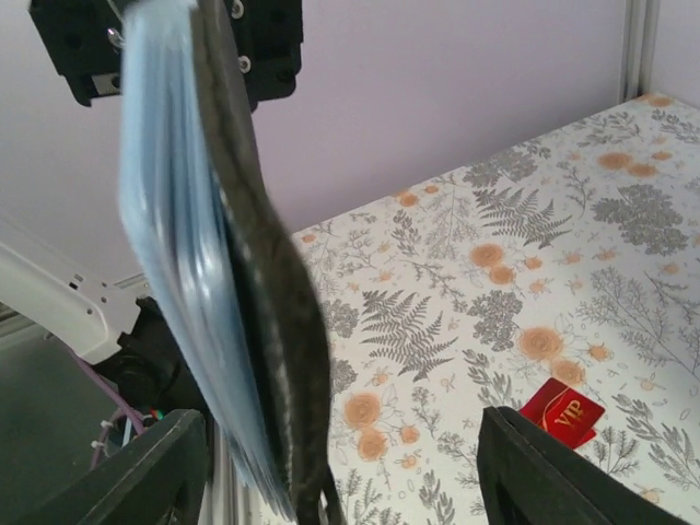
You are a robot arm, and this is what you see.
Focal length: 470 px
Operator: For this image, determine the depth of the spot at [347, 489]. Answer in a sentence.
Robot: The depth of the spot at [347, 489] is 43.2 cm.
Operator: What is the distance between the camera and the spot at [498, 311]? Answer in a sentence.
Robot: The estimated depth of the spot at [498, 311] from the camera is 52.8 cm.
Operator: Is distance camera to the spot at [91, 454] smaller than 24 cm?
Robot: no
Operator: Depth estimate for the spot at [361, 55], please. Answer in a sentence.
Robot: The distance from the camera to the spot at [361, 55] is 65.0 cm.
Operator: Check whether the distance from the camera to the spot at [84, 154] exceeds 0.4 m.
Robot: yes
